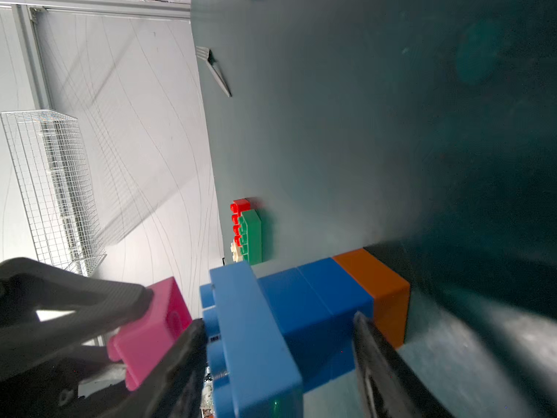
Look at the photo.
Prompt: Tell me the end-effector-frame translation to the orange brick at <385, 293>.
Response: Estimate: 4.5 cm right, 1.1 cm up and 1.0 cm forward.

